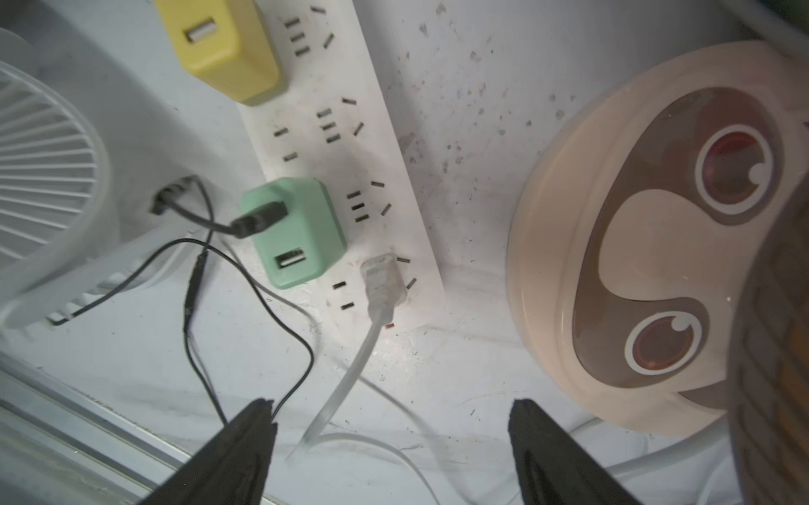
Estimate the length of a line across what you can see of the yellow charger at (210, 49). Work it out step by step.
Actual size ≈ 3.9 cm
Edge pixels: (180, 62), (264, 28)
Size in the image = √((264 - 180)² + (62 - 28)²) = 91 px
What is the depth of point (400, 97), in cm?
17.1
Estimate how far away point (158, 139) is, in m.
0.179
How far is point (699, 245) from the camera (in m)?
0.152
